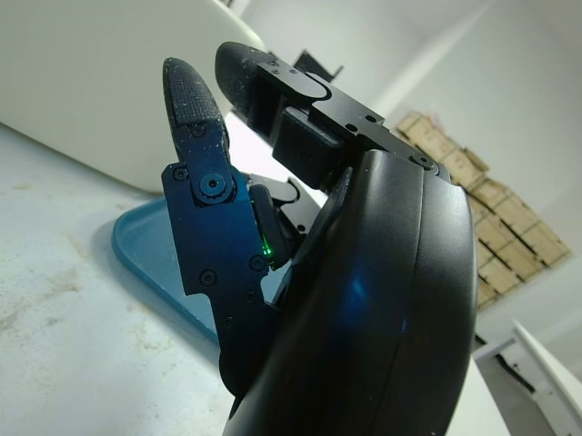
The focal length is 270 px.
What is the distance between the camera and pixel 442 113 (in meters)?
2.828

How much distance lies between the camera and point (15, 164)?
20.0 centimetres

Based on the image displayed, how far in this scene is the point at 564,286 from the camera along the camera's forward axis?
2760mm

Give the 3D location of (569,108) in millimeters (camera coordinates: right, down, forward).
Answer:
(2747, -1000, 2500)

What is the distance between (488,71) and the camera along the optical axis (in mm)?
2639

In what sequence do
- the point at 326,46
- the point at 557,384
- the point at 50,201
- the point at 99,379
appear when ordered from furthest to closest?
1. the point at 326,46
2. the point at 557,384
3. the point at 50,201
4. the point at 99,379

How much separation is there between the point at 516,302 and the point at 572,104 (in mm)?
2073

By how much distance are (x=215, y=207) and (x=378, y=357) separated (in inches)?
2.03

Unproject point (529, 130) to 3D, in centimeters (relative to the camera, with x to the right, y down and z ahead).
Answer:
(243.1, -81.3, 262.6)

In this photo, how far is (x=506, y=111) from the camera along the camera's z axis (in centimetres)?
265.4

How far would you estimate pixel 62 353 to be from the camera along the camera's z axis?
140 mm

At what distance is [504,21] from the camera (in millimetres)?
2522

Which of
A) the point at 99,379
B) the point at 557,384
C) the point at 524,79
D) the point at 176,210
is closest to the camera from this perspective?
the point at 176,210

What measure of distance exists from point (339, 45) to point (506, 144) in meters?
2.067

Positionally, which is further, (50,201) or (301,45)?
(301,45)

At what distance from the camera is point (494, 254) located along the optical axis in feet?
9.630

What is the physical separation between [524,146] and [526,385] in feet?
8.624

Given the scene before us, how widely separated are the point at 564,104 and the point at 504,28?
919 mm

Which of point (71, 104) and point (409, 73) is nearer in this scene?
point (71, 104)

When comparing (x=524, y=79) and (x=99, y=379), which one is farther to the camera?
(x=524, y=79)

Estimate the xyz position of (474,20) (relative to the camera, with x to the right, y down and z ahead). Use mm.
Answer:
(1877, -1880, 2599)

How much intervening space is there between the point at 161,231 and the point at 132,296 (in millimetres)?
69

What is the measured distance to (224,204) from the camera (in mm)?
75
